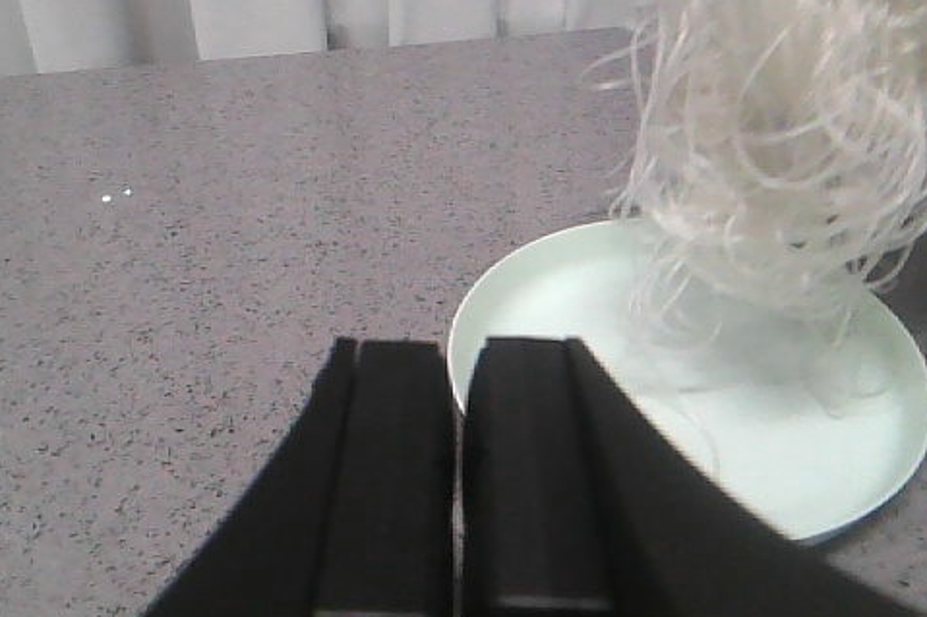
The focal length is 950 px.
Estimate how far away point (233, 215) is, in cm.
51.3
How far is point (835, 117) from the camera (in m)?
0.303
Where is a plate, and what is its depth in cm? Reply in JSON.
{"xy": [809, 430], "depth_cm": 36.3}
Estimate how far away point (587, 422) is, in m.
0.095
